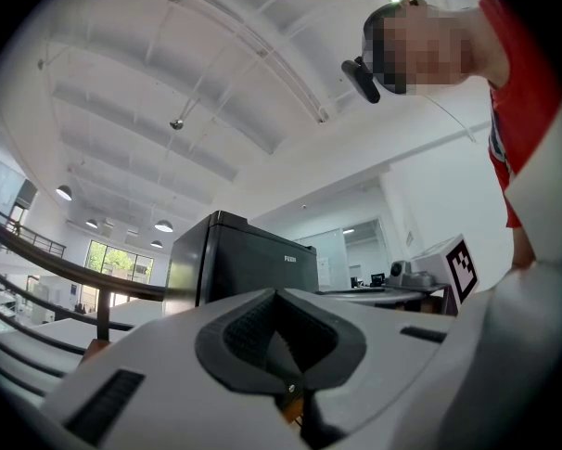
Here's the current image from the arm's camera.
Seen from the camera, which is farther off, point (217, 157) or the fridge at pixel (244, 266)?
Point (217, 157), by depth.
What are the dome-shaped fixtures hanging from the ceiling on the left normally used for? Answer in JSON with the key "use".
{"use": "lighting the room"}
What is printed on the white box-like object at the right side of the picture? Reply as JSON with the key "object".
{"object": "black and white square marker"}
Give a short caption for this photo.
Wrist view inside a bright, high-ceilinged room
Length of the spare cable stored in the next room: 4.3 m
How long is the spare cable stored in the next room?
The spare cable is 4.3 m long.
